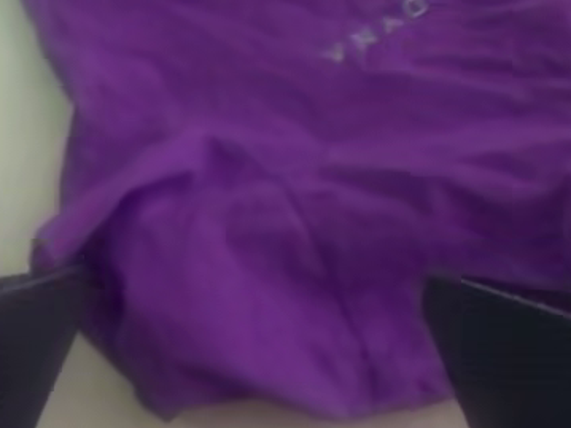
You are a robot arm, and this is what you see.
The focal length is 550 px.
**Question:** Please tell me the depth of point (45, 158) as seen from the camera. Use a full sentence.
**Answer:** The camera's distance to point (45, 158) comes out to 268 millimeters.

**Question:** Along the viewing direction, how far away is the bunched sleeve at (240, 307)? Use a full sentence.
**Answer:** Looking through the camera, the bunched sleeve at (240, 307) is about 219 millimeters away.

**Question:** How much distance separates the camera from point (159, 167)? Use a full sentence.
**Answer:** Along the camera's viewing axis, point (159, 167) is 235 millimeters out.

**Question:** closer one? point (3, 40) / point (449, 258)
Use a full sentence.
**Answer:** In the comparison between point (3, 40) and point (449, 258), the closer to the camera is point (449, 258).

